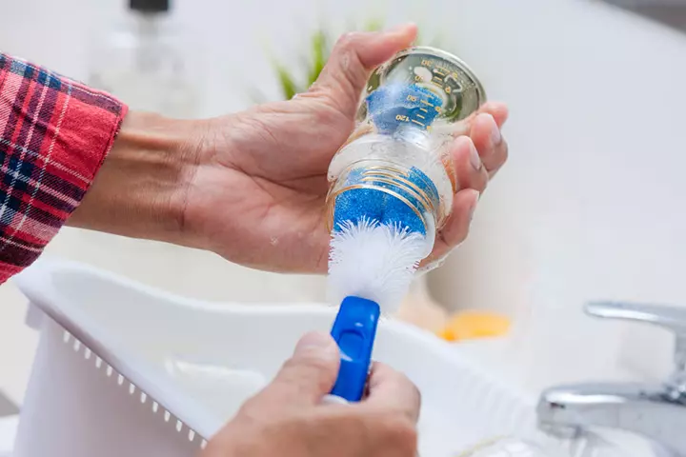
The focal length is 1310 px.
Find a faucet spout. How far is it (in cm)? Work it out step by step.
Pixel: (615, 410)
Opposite edges: (538, 403), (685, 420)
Span in pixels = √((685 - 538)² + (420 - 403)²) = 148 px
Actual span ≈ 9.4 cm
Distance = focal length · actual span / span in pixels = 1310 · 9.4 / 148 = 83.2 cm
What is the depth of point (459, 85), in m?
0.830
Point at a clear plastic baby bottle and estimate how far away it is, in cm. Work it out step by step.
Pixel: (405, 144)
Opposite edges: (373, 218), (443, 52)
Span in pixels = √((443 - 373)² + (218 - 52)²) = 180 px
Actual span ≈ 10.8 cm
Distance = focal length · actual span / span in pixels = 1310 · 10.8 / 180 = 78.6 cm
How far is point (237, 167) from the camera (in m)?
0.953
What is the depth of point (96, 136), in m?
0.877
